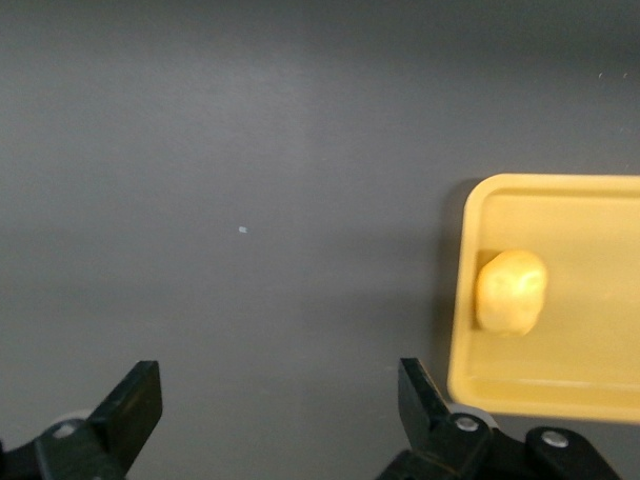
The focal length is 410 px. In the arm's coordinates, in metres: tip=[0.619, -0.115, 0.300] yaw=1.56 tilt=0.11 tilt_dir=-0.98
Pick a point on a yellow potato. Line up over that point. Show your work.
Yellow potato: at (512, 280)
Spot straight below the gripper: (322, 246)
Offset right in the image ≈ 0.189 m
Offset up in the image ≈ -0.025 m
Image right, in the arm's axes = (cos(yaw), sin(yaw)) = (cos(1.56), sin(1.56)) = (0.011, 1.000)
Image up, in the arm's axes = (-sin(yaw), cos(yaw)) = (-1.000, 0.011)
Move = offset right × image right + offset up × image up = 0.189 × (0.011, 1.000) + (-0.025) × (-1.000, 0.011) = (0.027, 0.189) m
Goal = tip + move = (0.619, -0.115) + (0.027, 0.189) = (0.646, 0.074) m
Distance to move = √(0.027² + 0.189²) = 0.191 m
Lined up before the move (within 0.02 m)? 0.191 ≥ 0.02, so no
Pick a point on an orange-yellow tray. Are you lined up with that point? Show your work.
Orange-yellow tray: at (573, 368)
Spot straight below the gripper: (322, 246)
Offset right in the image ≈ 0.284 m
Offset up in the image ≈ -0.143 m
Image right, in the arm's axes = (cos(yaw), sin(yaw)) = (cos(1.56), sin(1.56)) = (0.011, 1.000)
Image up, in the arm's axes = (-sin(yaw), cos(yaw)) = (-1.000, 0.011)
Move = offset right × image right + offset up × image up = 0.284 × (0.011, 1.000) + (-0.143) × (-1.000, 0.011) = (0.146, 0.282) m
Goal = tip + move = (0.619, -0.115) + (0.146, 0.282) = (0.765, 0.167) m
Distance to move = √(0.146² + 0.282²) = 0.318 m
Lined up (within 0.02 m)? 0.318 ≥ 0.02, so no
